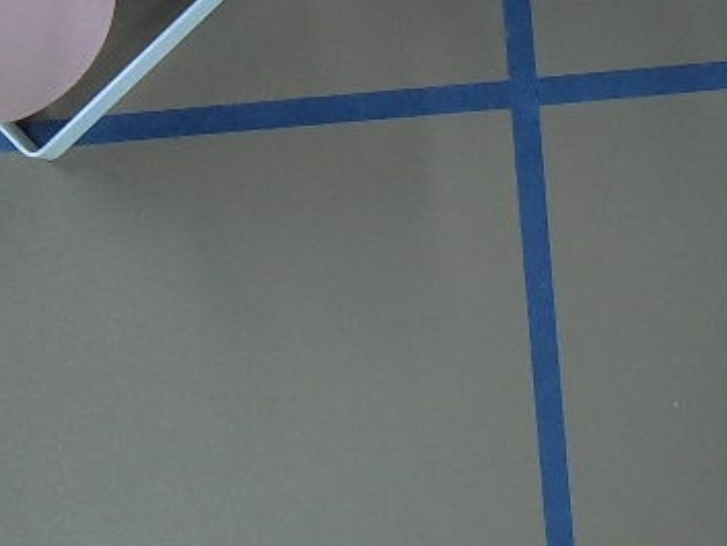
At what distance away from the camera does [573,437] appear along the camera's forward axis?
339mm

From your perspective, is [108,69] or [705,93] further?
[108,69]

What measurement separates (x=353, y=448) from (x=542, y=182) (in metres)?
0.117

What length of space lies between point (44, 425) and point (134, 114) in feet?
0.385

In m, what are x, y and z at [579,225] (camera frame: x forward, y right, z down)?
(0.335, 0.077, -0.017)

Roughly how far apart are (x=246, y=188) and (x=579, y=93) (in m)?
0.123

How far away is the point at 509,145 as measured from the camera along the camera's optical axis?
1.103 ft

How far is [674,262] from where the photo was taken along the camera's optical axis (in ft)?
1.089

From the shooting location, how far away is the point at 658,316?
33.3 cm

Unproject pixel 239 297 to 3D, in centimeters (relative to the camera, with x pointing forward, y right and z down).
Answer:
(35.0, -4.4, 0.9)

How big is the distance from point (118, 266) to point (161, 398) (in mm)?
50

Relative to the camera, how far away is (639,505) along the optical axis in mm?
338

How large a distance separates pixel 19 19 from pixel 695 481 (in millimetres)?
263

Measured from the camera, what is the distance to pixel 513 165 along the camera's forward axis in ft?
1.104

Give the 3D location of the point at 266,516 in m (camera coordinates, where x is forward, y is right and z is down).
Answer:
(0.354, -0.035, 0.088)

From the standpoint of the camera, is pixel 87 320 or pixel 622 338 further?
pixel 87 320

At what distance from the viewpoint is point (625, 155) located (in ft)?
1.088

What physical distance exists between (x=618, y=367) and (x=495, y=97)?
106 mm

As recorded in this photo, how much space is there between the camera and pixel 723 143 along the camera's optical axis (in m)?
0.327

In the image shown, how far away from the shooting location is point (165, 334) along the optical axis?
0.354m
